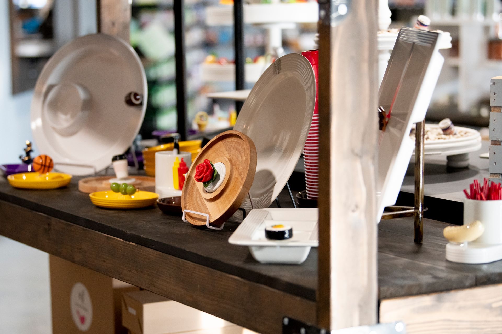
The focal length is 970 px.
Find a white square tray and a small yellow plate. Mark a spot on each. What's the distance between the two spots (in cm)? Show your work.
White square tray: at (278, 247), depth ≈ 160.7 cm
Small yellow plate: at (123, 199), depth ≈ 206.0 cm
Difference across the image ≈ 32.5 cm
Depth difference = 206.0 - 160.7 = 45.3 cm
Straight-line distance = √(difference across the image² + depth difference²) = √(32.5² + 45.3²) = 55.8 cm
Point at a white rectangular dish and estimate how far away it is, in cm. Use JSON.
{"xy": [405, 105], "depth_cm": 169.3}
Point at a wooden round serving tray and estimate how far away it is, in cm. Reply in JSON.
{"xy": [232, 181], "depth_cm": 182.4}
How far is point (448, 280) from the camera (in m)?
1.547
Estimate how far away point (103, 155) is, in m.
2.432
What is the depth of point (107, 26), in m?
2.775
